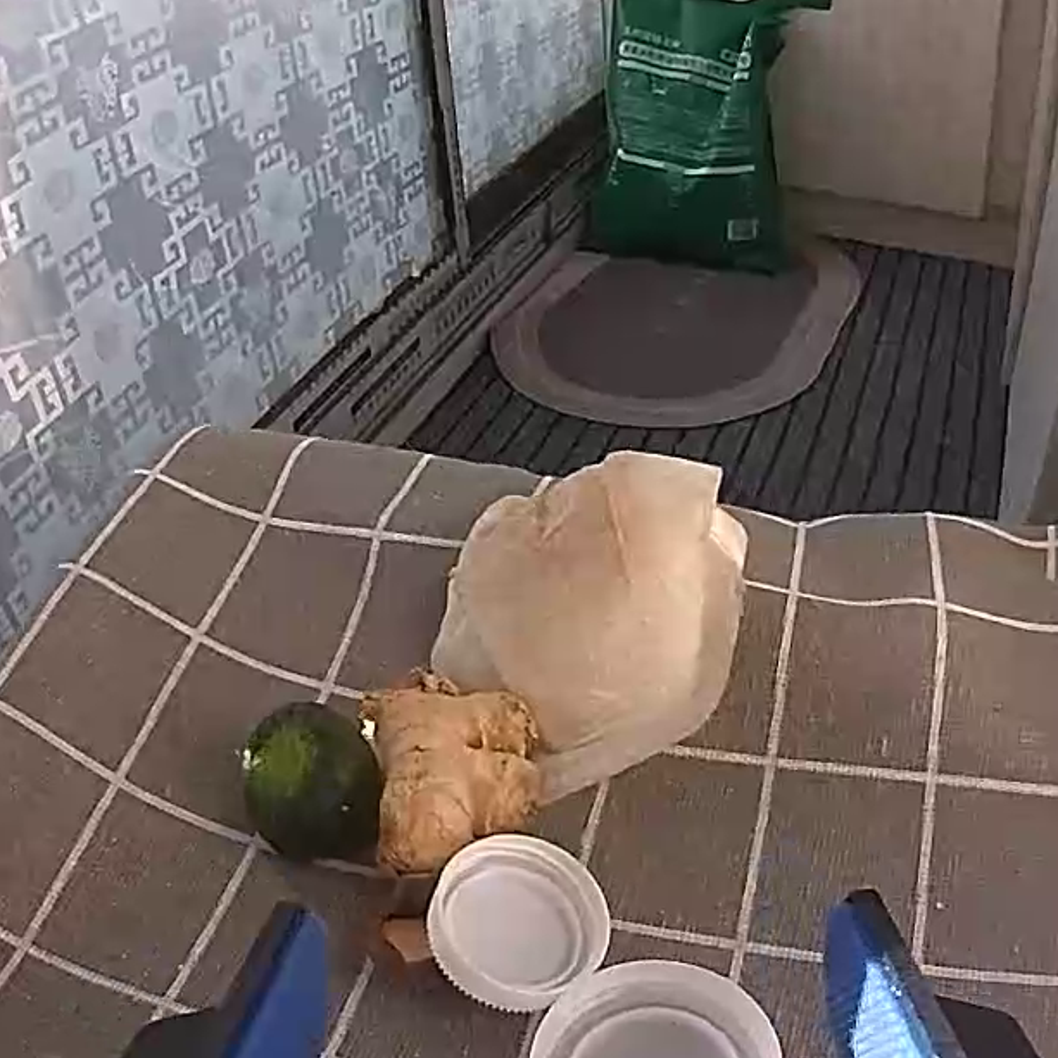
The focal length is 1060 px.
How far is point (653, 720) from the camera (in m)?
0.20
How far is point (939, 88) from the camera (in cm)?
116.1
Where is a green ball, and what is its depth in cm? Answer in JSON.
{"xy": [313, 786], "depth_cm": 18.9}
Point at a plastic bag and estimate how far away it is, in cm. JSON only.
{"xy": [591, 599], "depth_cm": 20.8}
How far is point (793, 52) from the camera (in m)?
1.20
